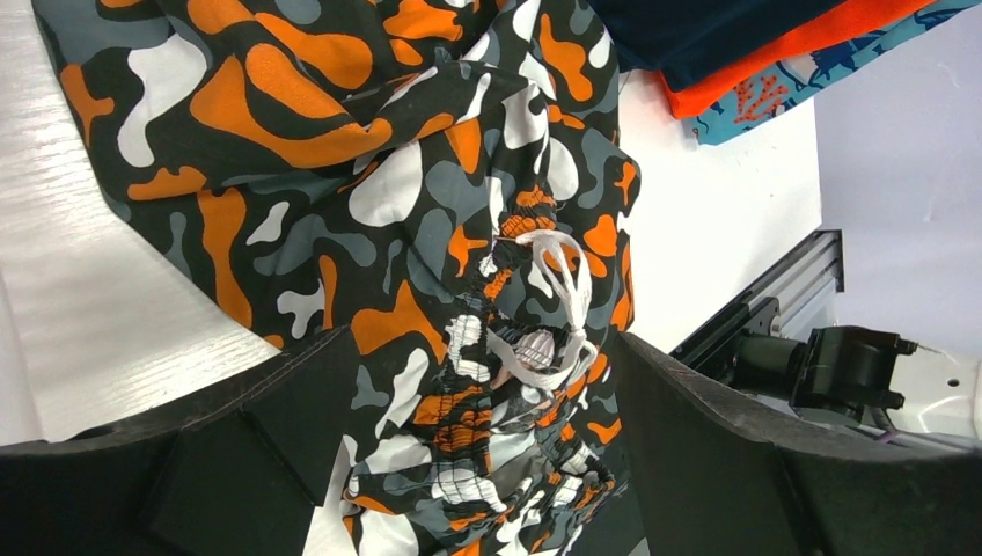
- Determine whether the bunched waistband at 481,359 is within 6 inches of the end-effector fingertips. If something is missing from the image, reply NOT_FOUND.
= Yes.
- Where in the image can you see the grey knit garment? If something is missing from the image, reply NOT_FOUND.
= NOT_FOUND
